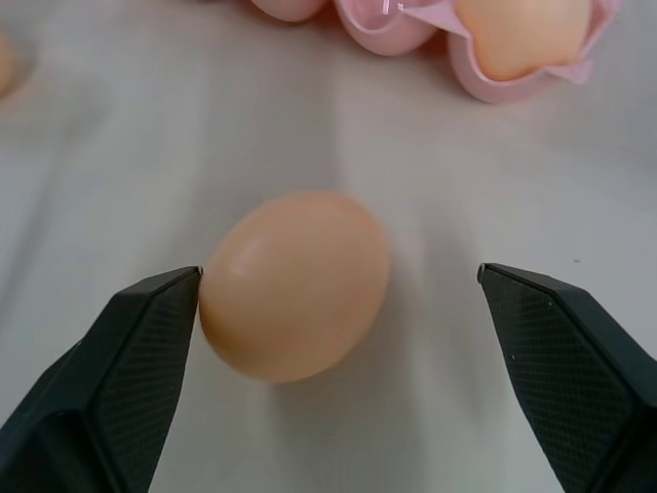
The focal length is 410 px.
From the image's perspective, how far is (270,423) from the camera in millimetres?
105

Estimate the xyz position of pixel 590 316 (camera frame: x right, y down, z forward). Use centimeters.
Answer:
(4.5, 1.2, 6.7)

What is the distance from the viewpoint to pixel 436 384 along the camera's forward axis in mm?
106

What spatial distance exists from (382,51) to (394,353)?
11.0cm

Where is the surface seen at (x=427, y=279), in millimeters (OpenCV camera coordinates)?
(31, 10, 121)

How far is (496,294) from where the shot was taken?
0.095 metres

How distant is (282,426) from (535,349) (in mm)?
64

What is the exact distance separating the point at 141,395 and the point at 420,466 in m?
0.069

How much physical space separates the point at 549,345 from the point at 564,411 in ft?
0.037

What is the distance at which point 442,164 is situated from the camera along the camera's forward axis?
0.143m

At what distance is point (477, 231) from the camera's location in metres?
0.128

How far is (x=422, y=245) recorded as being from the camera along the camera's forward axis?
5.02 inches

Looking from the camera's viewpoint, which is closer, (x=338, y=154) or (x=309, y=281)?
(x=309, y=281)

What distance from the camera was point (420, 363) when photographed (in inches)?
4.29

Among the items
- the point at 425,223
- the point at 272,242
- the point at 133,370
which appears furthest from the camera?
the point at 425,223

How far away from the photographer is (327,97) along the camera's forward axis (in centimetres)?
16.1

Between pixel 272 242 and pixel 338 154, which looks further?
pixel 338 154

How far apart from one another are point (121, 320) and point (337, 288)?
0.046 metres

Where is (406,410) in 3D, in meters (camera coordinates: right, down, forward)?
(0.022, 0.043, 0.105)

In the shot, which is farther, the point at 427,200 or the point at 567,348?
the point at 427,200

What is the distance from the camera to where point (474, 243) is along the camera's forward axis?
0.126m

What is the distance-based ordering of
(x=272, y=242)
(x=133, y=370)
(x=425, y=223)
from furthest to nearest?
(x=425, y=223)
(x=272, y=242)
(x=133, y=370)
